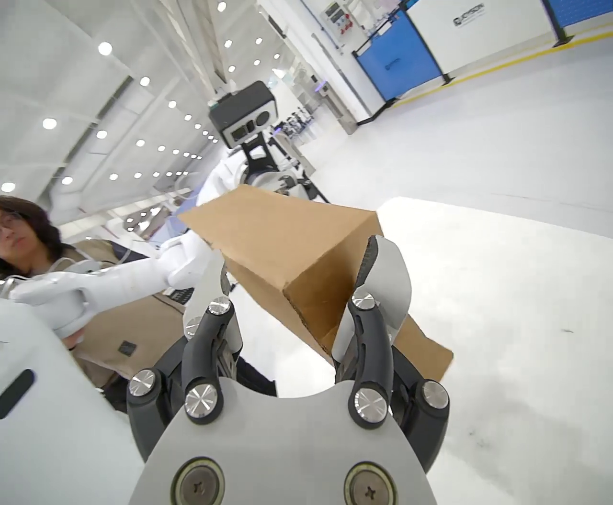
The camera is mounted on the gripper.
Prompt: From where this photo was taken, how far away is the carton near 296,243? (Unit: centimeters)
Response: 14.5 cm

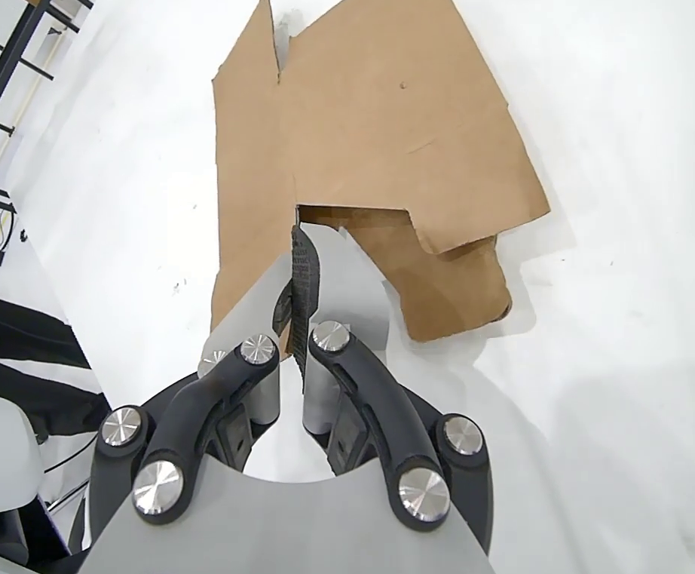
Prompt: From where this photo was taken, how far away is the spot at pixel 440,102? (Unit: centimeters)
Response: 14.7 cm

